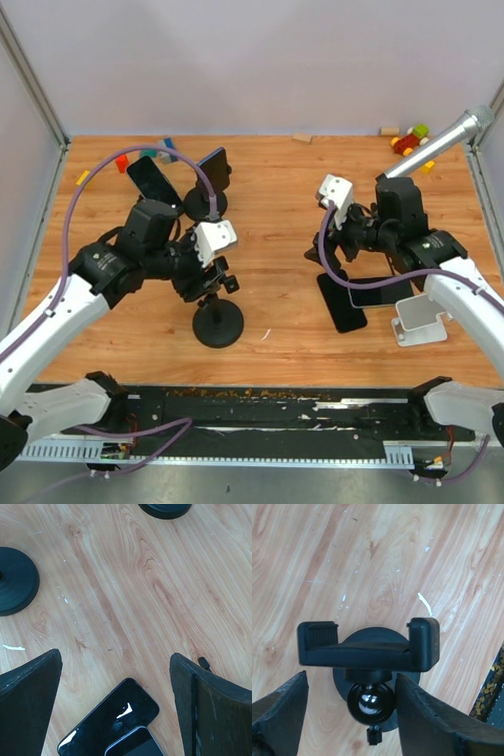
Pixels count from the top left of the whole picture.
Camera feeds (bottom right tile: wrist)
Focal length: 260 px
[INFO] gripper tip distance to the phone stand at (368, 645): 2.6 centimetres
